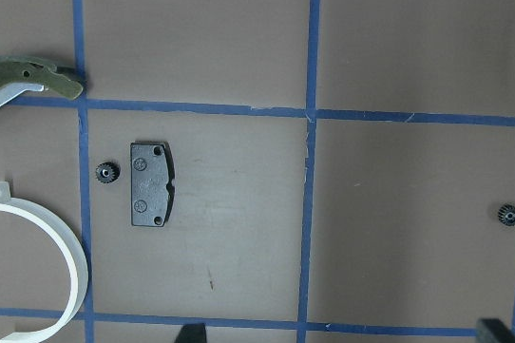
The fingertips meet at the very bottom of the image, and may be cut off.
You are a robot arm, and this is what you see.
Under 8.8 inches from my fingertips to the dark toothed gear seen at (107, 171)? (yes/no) no
